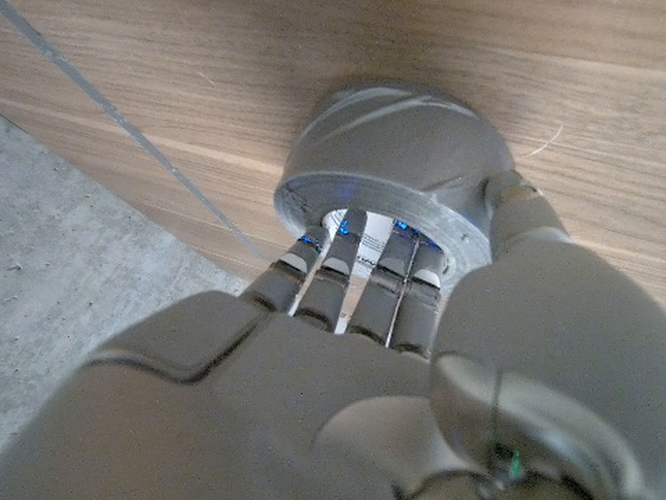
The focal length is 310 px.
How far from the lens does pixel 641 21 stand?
7.1 centimetres

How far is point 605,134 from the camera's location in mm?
95

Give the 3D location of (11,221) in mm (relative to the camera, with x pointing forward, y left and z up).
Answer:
(449, 395, 32)

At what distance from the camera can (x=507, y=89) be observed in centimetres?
9.9

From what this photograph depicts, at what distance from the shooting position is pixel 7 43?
0.216 metres

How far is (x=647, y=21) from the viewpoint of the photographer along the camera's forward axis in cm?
7.0

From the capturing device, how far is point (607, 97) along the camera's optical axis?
0.087 metres

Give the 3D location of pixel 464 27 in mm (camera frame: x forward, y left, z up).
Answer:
(92, -41, 63)

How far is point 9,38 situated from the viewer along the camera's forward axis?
211 millimetres

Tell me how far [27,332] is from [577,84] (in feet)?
2.133

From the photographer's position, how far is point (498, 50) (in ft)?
0.302

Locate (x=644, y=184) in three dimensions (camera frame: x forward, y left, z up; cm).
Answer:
(10.1, -11.7, 2.3)

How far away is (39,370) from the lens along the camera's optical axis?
50.5 centimetres
